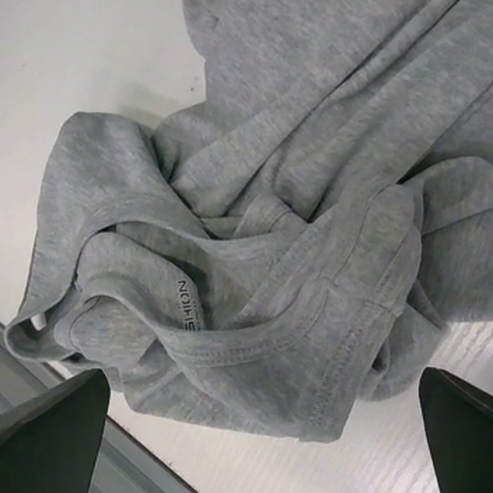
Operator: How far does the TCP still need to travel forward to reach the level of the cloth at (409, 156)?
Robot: 11.7 cm
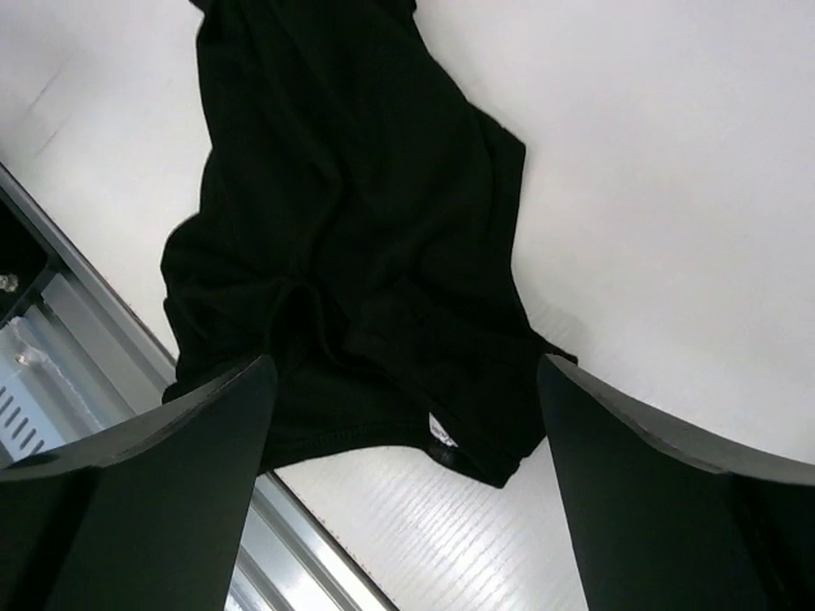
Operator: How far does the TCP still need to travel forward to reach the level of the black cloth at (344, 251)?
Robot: 13.0 cm
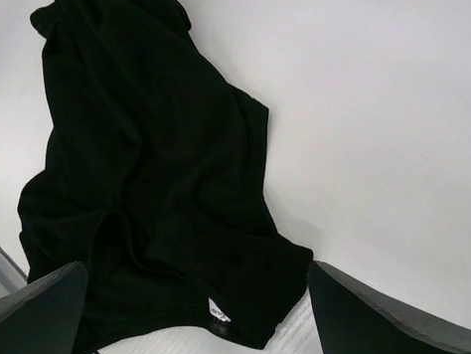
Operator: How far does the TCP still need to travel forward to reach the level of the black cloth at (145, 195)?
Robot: 14.0 cm
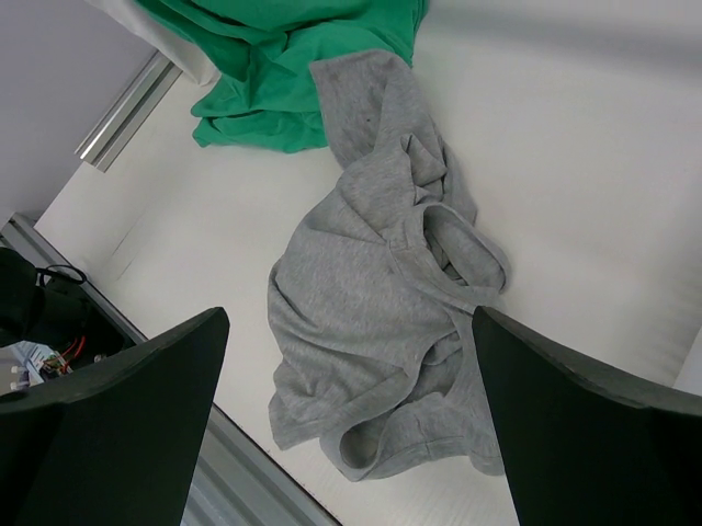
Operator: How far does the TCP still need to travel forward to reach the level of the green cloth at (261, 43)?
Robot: 41.6 cm
